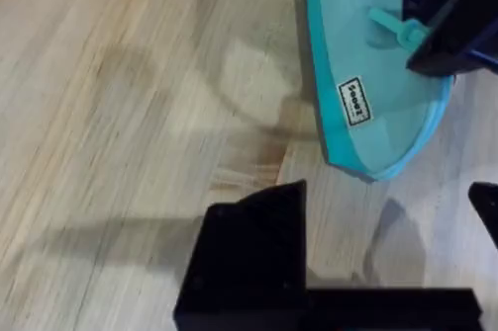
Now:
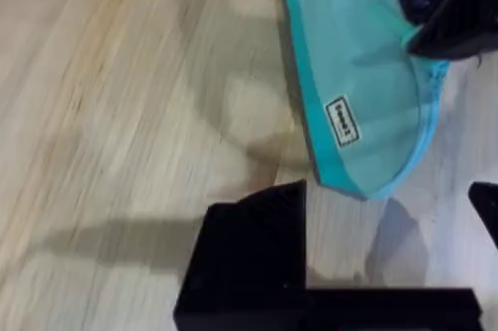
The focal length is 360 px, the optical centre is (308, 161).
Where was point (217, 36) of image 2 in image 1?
[235, 14]
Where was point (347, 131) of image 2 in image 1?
[358, 111]
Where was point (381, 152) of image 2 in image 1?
[390, 132]
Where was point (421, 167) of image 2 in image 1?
[427, 155]
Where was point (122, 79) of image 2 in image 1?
[141, 49]
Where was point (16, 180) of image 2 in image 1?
[35, 138]
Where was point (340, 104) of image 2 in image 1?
[353, 84]
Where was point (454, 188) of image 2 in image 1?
[459, 177]
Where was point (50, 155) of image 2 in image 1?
[69, 117]
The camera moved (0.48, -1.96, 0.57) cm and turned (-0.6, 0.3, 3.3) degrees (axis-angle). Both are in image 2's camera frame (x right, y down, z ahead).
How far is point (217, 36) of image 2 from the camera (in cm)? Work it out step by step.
Match in image 1: (235, 14)
Lens distortion: small
With the camera's turn undone = (235, 14) rotated by (0.6, -0.3, -3.3) degrees = (224, 14)
Disparity in y = 14 − 36 = -22 px
Pixels from centre = 14 − 161 = -147 px
Depth = (focal length × move down − pixels from centre × move ahead) ÷ disparity = (360 × (-1.96) − (-147) × 0.57) ÷ (-22) = (-705.6 − (-83.79)) ÷ (-22) = -621.81 ÷ (-22) = 28.3 cm
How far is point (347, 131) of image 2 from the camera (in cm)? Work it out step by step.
Match in image 1: (358, 111)
Lens distortion: small
With the camera's turn undone = (358, 111) rotated by (0.6, -0.3, -3.3) degrees = (353, 104)
Disparity in y = 104 − 131 = -27 px
Pixels from centre = 104 − 161 = -57 px
Depth = (focal length × move down − pixels from centre × move ahead) ÷ disparity = (360 × (-1.96) − (-57) × 0.57) ÷ (-27) = (-705.6 − (-32.49)) ÷ (-27) = -673.11 ÷ (-27) = 24.9 cm
